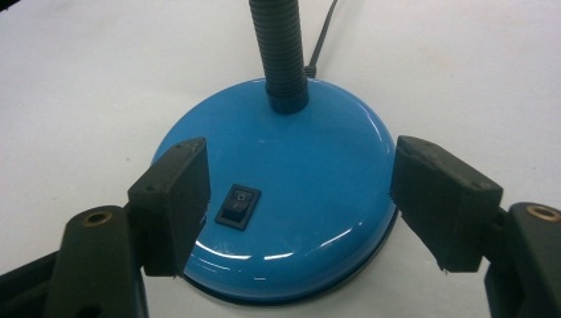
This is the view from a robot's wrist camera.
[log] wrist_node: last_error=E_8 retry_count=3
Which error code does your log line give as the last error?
The last error in the log line is E_8.

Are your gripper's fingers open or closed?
The gripper's fingers are open, with a wide gap between them.

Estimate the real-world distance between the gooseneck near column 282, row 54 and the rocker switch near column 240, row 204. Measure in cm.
Somewhere around 7.6 centimetres.

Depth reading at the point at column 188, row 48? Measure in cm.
Close to 27.1 centimetres.

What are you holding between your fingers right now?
Nothing is gripped; the fingers are apart over a round blue base.

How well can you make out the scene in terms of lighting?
Brightly lit and clear

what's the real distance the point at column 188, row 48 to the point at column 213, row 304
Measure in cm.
About 22.7 centimetres apart.

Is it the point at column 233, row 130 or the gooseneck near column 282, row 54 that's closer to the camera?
It's the gooseneck near column 282, row 54.

